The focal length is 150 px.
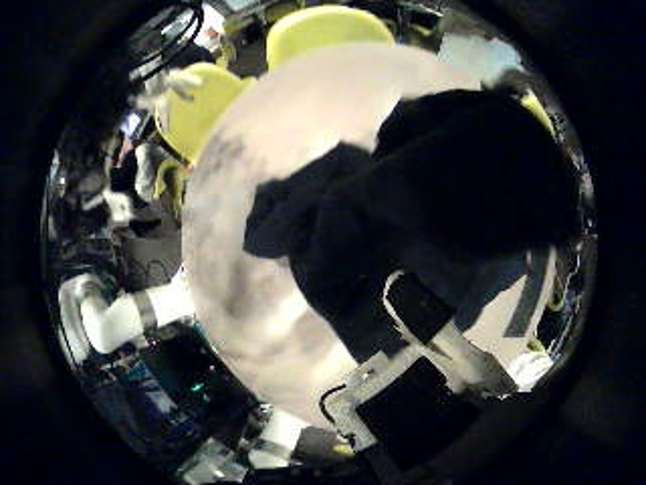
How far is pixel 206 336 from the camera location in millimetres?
237

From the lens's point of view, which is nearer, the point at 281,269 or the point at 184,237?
the point at 281,269

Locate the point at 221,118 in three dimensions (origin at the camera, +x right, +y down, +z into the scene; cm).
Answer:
(-19.9, -24.7, 22.2)

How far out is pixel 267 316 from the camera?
204 mm

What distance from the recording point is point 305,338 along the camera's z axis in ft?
0.631

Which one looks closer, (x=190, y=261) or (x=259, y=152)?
(x=259, y=152)

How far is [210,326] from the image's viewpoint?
232 millimetres

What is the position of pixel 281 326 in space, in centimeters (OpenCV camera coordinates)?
(-5.3, 12.7, 19.9)

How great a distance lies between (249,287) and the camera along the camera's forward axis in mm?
209

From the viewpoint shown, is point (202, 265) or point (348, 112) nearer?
point (348, 112)

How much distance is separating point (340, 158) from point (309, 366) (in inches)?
11.80

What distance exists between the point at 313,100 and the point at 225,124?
177 millimetres

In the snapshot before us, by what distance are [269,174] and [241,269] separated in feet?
0.474

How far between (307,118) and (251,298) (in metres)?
0.279

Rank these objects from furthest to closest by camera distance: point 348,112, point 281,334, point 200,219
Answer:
point 200,219 > point 281,334 > point 348,112

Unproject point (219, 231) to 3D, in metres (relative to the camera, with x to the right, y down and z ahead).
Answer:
(-0.160, -0.012, 0.218)

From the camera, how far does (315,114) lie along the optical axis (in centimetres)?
18.1

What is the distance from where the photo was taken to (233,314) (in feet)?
0.714

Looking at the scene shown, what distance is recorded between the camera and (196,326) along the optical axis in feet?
1.077

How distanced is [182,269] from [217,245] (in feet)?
0.763

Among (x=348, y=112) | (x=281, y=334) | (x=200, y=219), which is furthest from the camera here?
(x=200, y=219)

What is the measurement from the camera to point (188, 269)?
0.240 meters

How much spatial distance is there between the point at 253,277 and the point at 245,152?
19.4 centimetres
